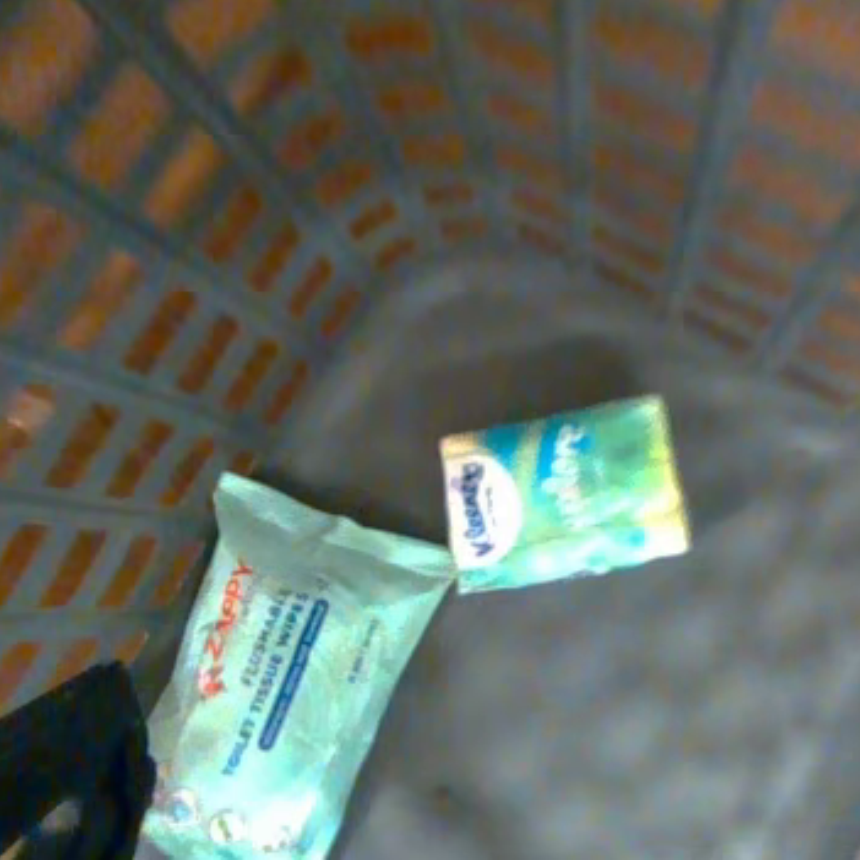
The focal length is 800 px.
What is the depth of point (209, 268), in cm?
21.1
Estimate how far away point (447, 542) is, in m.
0.28
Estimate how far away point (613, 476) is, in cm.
24.8
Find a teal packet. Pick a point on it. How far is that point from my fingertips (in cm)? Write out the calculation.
Where the fingertips would meet: pixel (520, 702), depth ≈ 9.5 cm
Teal packet: pixel (322, 589), depth ≈ 25.9 cm
Forward = object depth − fingertip depth = 25.9 − 9.5 = 16.4 cm
Right of the fingertips ≈ -6.6 cm
Down from the fingertips ≈ 2.1 cm
Straight-line distance = √(forward² + right² + down²) = √(16.4² + (-6.6)² + 2.1²) = 17.8 cm
